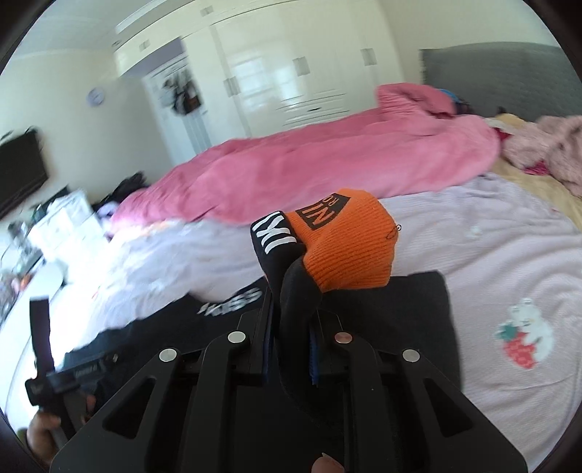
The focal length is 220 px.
Depth-wise, of the surface at (278, 105) and the orange cuff seen at (349, 247), the nearer is the orange cuff seen at (349, 247).
The real-world distance between the surface at (114, 288) and the orange cuff seen at (349, 247) is approximately 0.577m.
The range from the camera to the surface at (114, 288) is 0.418m.
The nearer to the camera, of the surface at (272, 113) and the surface at (259, 319), is the surface at (259, 319).
The surface at (215, 111) and the surface at (226, 144) sit about 1.161m from each other.
